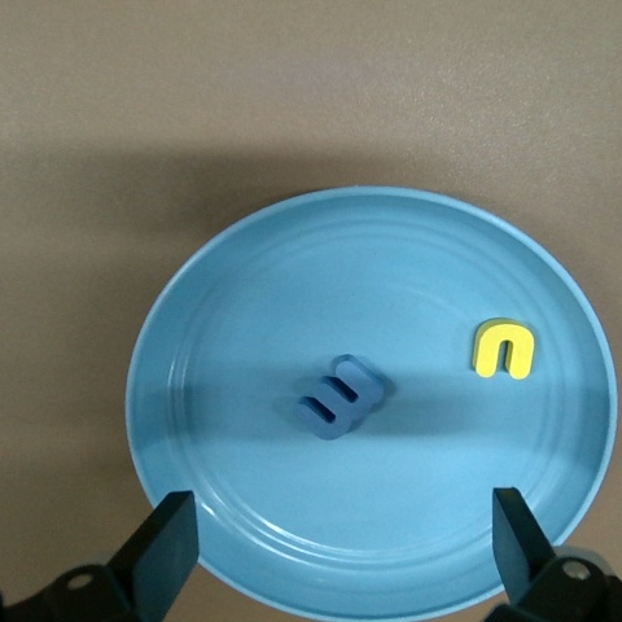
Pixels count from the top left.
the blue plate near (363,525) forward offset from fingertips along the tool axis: 7 centimeters
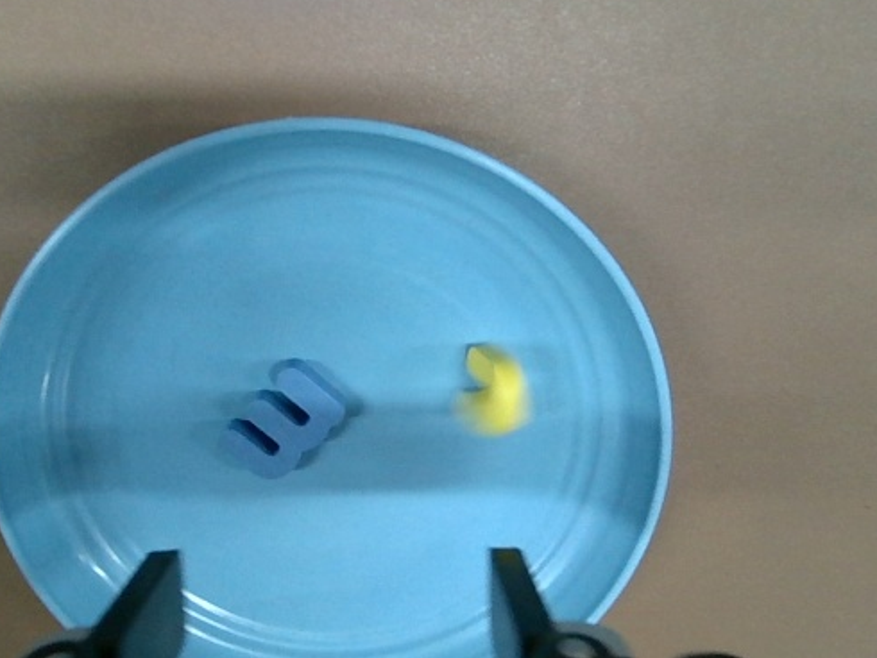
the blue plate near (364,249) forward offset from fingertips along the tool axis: 4 centimeters
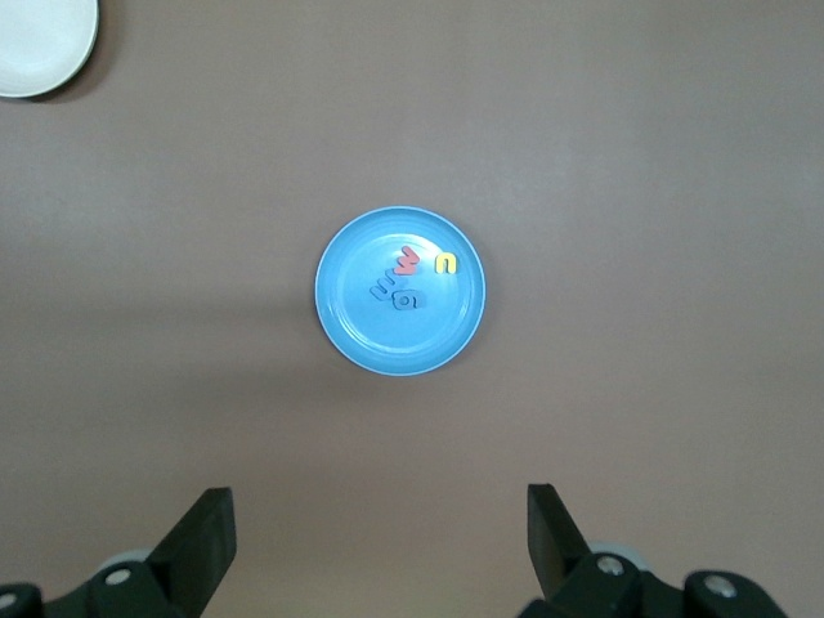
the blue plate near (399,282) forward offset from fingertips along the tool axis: 44 centimeters
